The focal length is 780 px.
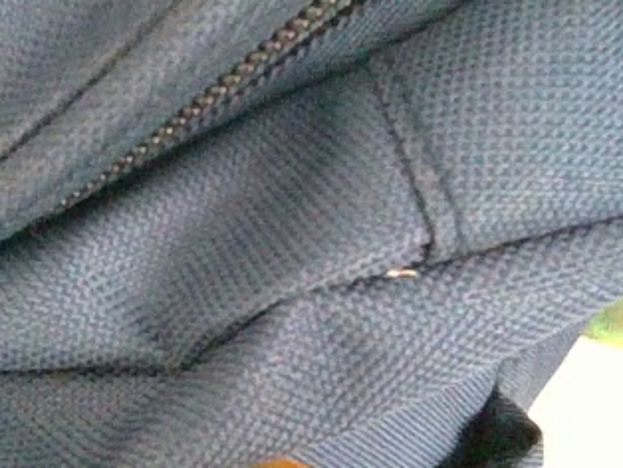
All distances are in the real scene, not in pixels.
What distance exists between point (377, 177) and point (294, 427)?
0.082 ft

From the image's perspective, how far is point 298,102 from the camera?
8.3 centimetres

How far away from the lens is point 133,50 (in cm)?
7.4

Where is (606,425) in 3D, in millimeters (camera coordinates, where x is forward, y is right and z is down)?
(329, 117, 77)

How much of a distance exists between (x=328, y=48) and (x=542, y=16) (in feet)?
0.069

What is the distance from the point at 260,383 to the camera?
0.235 feet

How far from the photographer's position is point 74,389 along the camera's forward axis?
0.250 feet

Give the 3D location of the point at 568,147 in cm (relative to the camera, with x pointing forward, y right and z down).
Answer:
(7.5, 2.3, -0.8)

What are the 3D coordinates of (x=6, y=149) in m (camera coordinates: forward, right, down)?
(0.075, -0.031, -0.009)

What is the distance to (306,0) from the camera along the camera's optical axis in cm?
7.8

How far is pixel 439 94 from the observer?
3.00 inches

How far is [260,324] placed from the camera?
74 mm

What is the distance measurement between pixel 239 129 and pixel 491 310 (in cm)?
3.2

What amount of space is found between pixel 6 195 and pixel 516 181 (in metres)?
0.049

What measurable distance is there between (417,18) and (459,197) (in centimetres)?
2.1

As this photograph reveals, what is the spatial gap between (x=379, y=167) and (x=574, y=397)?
0.273 metres

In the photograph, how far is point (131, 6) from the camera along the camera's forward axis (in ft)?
0.249

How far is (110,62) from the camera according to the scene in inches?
2.95
